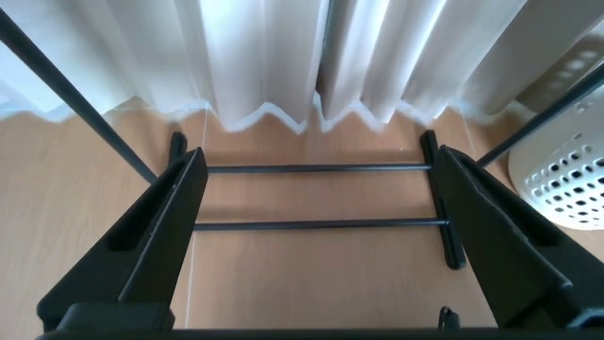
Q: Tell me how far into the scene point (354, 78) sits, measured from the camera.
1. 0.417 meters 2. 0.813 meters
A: 2
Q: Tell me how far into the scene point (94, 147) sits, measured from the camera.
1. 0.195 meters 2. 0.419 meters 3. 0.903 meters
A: 3
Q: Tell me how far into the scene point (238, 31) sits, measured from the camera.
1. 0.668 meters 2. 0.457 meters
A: 1
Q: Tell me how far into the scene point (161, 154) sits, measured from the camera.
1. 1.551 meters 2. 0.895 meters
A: 2
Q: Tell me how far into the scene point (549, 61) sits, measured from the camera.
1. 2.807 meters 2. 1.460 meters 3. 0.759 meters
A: 3
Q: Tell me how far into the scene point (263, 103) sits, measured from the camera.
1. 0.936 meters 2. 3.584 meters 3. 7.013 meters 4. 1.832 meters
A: 1
